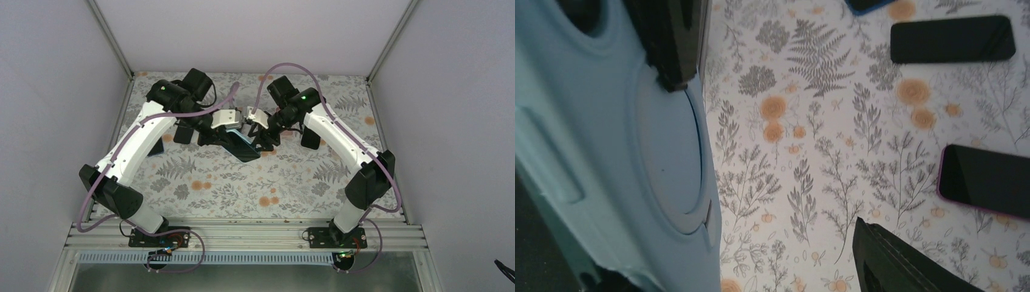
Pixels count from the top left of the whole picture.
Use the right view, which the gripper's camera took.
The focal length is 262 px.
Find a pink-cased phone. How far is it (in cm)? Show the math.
Location: (986, 180)
Endpoints: (982, 208), (991, 151)
Apparent size = √((991 − 982)² + (208 − 151)²) = 58 px
Real size ≈ 6.7 cm
Depth = focal length × real size ÷ apparent size = 262 × 6.7 ÷ 58 = 30.3 cm
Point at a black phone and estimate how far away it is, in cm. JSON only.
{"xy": [952, 39], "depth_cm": 35.9}
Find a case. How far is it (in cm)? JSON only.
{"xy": [618, 158], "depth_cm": 4.8}
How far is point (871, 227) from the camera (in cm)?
8.4
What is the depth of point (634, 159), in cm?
5.2
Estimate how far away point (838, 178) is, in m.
0.337
